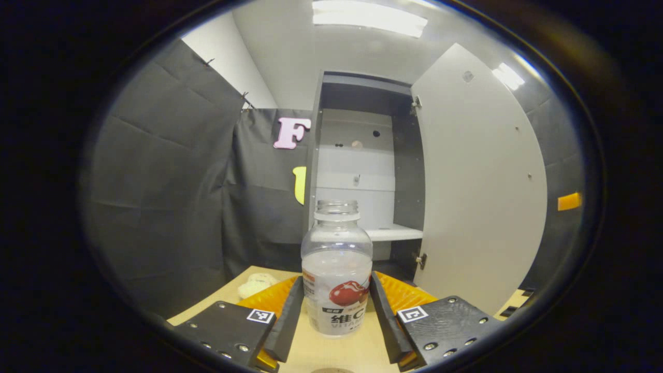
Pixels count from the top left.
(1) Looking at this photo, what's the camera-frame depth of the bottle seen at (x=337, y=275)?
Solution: about 98 mm
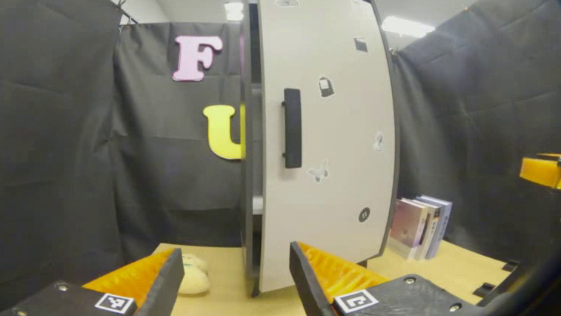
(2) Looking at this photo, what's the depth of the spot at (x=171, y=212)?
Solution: about 1074 mm
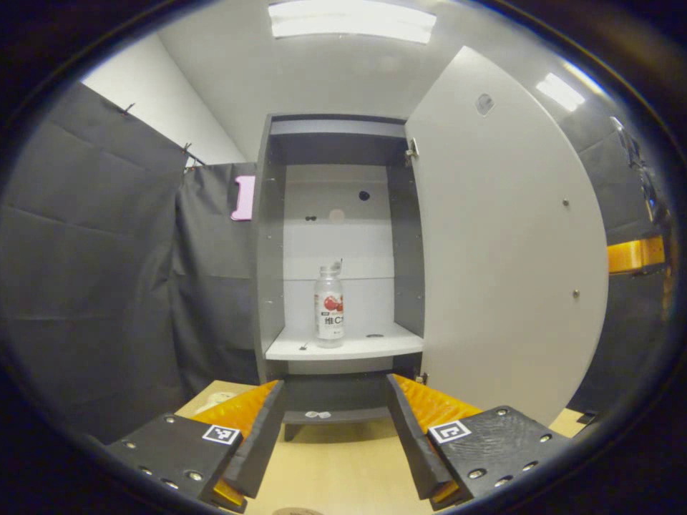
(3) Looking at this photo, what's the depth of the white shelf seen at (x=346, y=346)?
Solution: about 529 mm
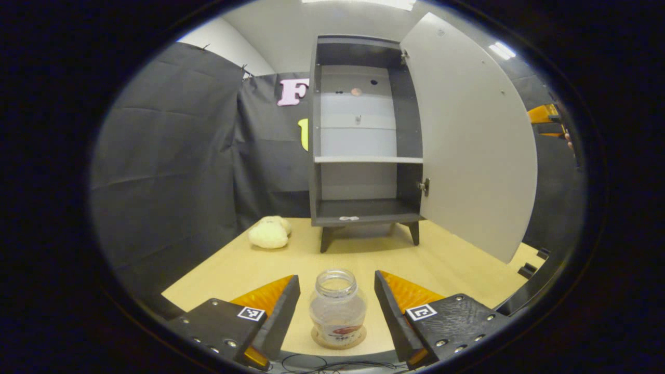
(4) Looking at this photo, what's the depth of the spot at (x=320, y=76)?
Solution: about 661 mm
